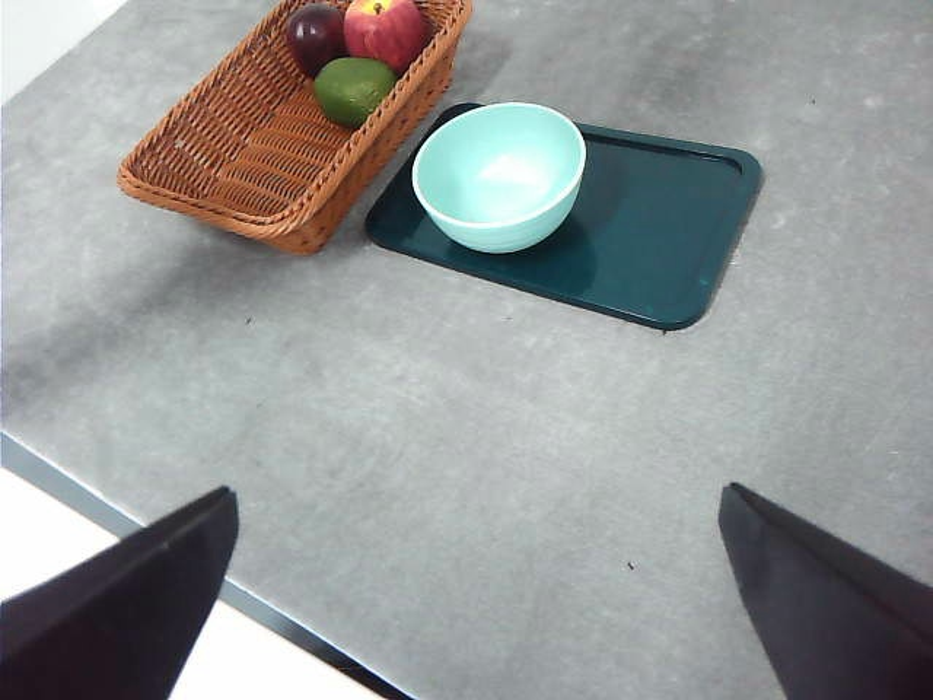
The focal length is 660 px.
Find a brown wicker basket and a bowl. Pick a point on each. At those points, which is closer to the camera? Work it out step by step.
Brown wicker basket: at (279, 146), depth ≈ 59.1 cm
Bowl: at (499, 174), depth ≈ 50.3 cm
Depths: 50.3 < 59.1
Closer to the camera: bowl
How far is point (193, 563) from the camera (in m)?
0.106
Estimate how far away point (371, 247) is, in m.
0.515
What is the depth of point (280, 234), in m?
0.457
